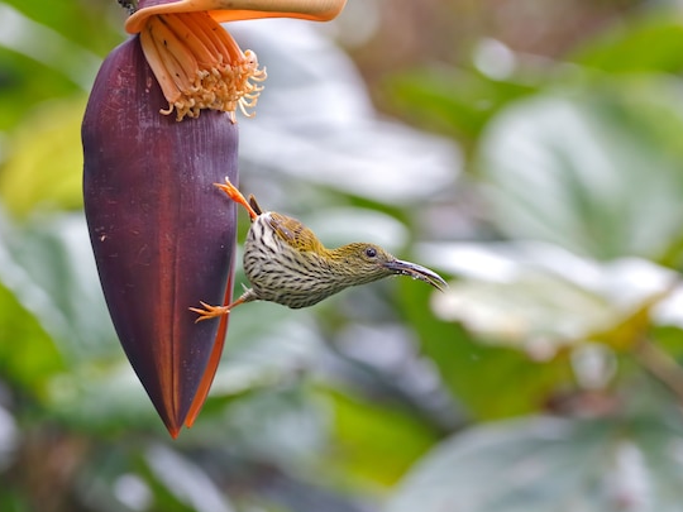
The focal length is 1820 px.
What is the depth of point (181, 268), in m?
1.15
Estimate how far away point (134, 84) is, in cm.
114.0
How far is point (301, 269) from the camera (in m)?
1.14
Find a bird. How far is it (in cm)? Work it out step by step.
Location: (304, 263)
Edge pixels: (243, 258), (445, 283)
Span in pixels = √((445 − 243)² + (283 − 258)²) = 204 px
Physical span ≈ 12.8 cm
Distance = focal length × physical span ÷ span in pixels = 1820 × 12.8 ÷ 204 = 114.2 cm
